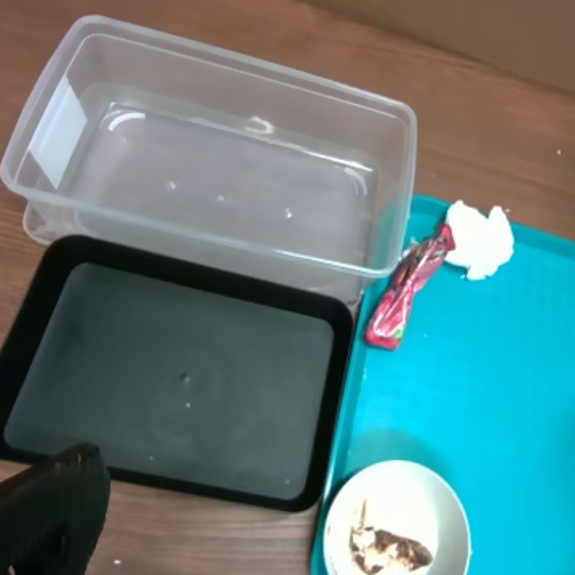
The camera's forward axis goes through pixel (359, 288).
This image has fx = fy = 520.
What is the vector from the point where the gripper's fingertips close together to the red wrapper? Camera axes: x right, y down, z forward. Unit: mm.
[33, -4, 403]

